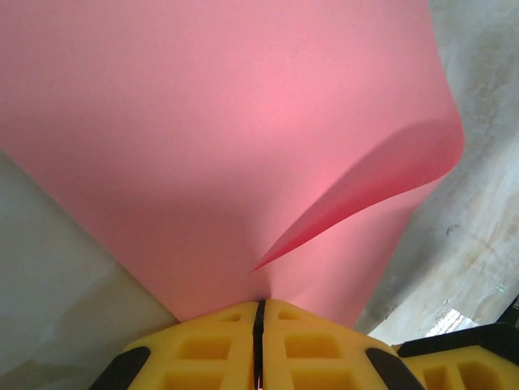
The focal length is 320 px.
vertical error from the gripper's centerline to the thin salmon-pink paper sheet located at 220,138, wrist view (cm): up: 5.4
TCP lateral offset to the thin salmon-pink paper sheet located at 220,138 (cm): left: 0.8
